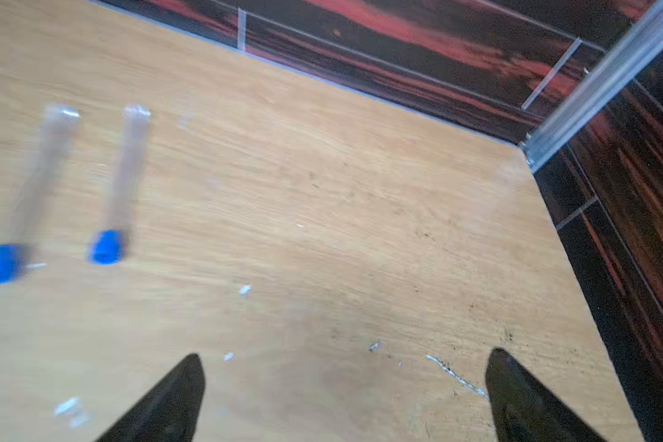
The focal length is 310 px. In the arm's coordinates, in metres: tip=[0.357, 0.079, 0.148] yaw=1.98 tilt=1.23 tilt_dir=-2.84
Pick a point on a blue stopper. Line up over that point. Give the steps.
Blue stopper: pixel (108, 252)
Going straight down, the gripper lands at: (277, 434)
Error right in the image ≈ -0.136 m
Error up in the image ≈ 0.092 m
Image right, in the arm's axes = (cos(yaw), sin(yaw)) = (cos(1.98), sin(1.98)) = (-0.398, 0.917)
Image up, in the arm's axes = (-sin(yaw), cos(yaw)) = (-0.917, -0.398)
Move = error right × image right + error up × image up = -0.136 × (-0.398, 0.917) + 0.092 × (-0.917, -0.398) = (-0.030, -0.161) m
New position = tip + move = (0.357, 0.079) + (-0.030, -0.161) = (0.327, -0.082) m
Distance to move = √((-0.030)² + (-0.161)²) = 0.164 m
Lined up to begin with (within 0.02 m)? 0.164 ≥ 0.02, so no
